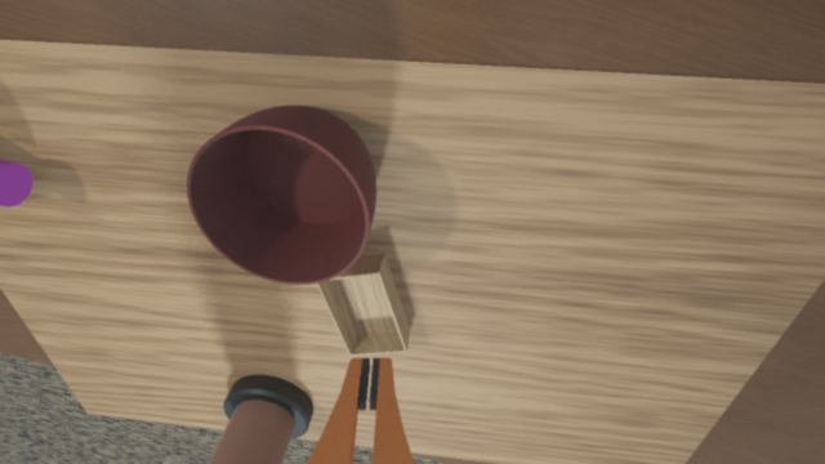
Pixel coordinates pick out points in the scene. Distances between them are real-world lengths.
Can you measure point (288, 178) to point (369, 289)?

Approx. 11.0 cm.

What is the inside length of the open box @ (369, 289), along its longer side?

Approx. 8.1 cm.

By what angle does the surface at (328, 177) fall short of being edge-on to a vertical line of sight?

Approx. 90 deg.

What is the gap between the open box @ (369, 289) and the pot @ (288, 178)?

Approx. 2.7 cm.

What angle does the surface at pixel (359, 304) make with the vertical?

Approx. 90 deg.

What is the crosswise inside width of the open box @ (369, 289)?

Approx. 4.7 cm.

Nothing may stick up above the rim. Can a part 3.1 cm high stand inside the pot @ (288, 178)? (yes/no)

Yes.

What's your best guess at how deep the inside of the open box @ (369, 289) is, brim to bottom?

Approx. 2.1 cm.

